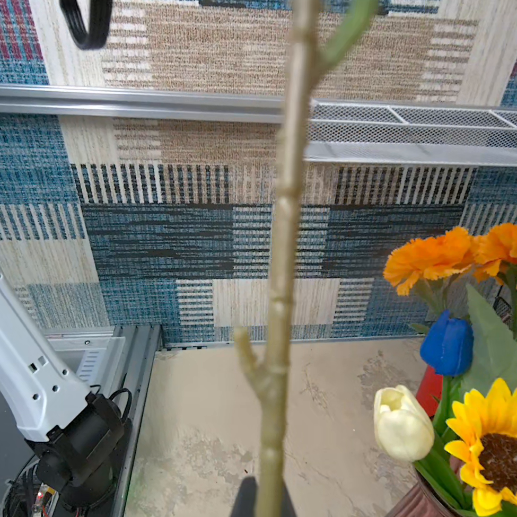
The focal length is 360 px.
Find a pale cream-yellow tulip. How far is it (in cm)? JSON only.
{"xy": [400, 428], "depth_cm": 20.8}
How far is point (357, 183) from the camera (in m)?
0.617
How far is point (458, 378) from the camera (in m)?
0.274
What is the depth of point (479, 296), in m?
0.267
